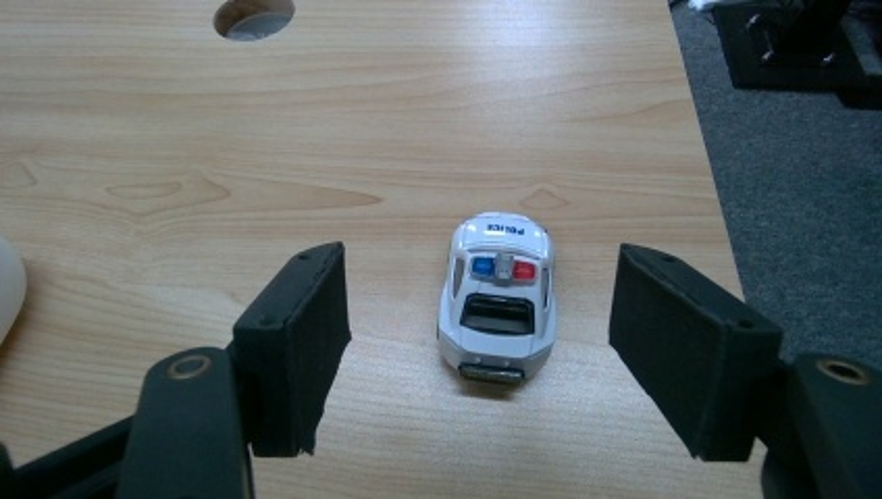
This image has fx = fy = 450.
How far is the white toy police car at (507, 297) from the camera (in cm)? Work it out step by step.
Real size ≈ 3.8 cm
Edges: (444, 292), (554, 301)
Apparent size = √((554 - 444)² + (301 - 292)²) = 110 px
Distance = focal length × real size / apparent size = 450 × 3.8 / 110 = 15.5 cm
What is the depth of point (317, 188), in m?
0.212
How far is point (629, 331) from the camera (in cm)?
9.6
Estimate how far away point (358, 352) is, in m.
0.174
